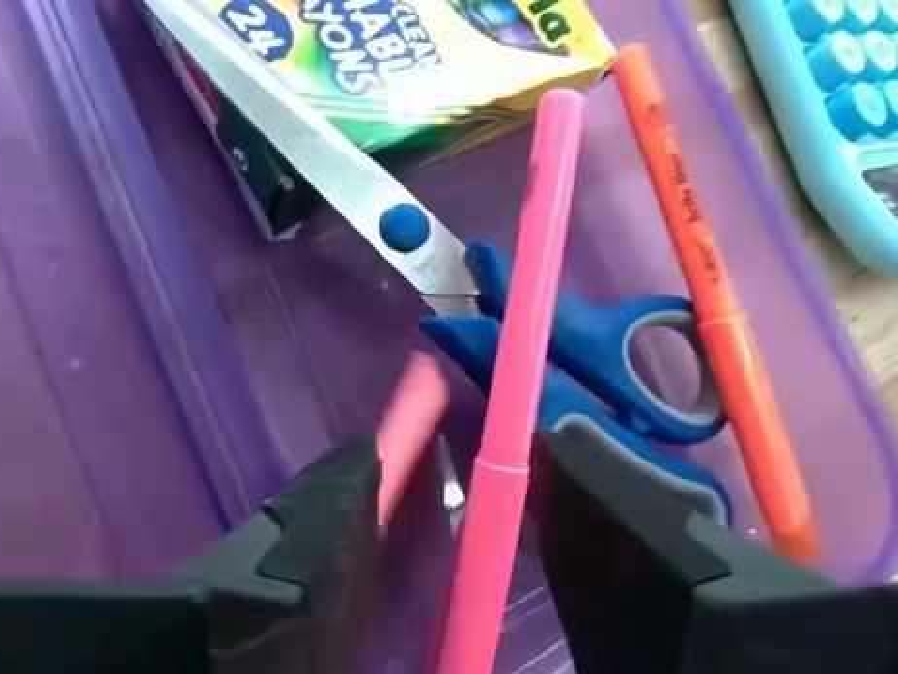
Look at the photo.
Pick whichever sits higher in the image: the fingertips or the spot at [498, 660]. the fingertips
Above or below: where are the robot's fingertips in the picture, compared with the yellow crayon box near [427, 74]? below
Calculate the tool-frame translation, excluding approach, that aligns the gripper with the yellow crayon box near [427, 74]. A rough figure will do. left 0.01 m and up 0.07 m
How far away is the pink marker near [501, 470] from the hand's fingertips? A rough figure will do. around 0.02 m
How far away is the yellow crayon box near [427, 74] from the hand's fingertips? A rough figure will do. around 0.08 m
